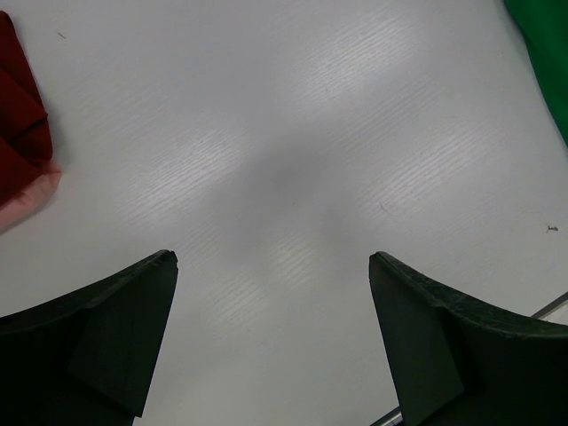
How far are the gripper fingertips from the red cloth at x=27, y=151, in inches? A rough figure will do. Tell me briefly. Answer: That's about 9 inches.
